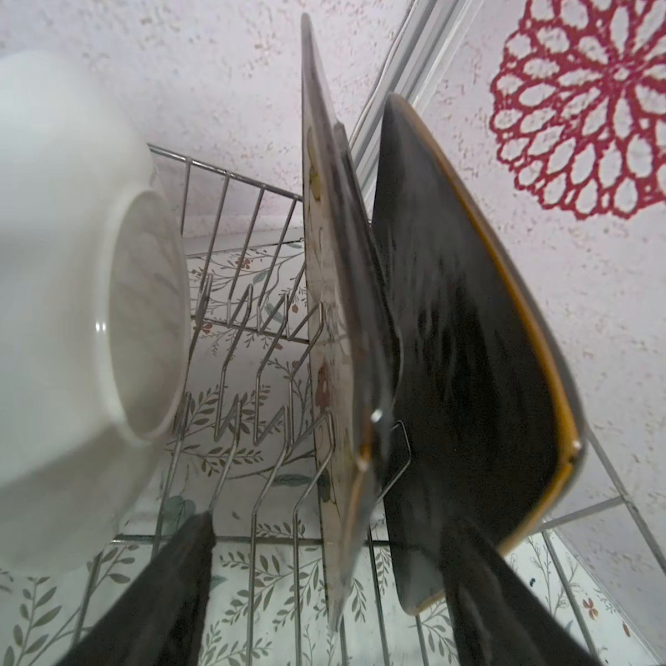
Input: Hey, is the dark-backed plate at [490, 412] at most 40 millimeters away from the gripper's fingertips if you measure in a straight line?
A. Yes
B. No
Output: B
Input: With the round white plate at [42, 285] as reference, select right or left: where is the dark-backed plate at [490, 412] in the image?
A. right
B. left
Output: A
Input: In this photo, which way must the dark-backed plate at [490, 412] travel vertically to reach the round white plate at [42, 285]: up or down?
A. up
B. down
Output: A
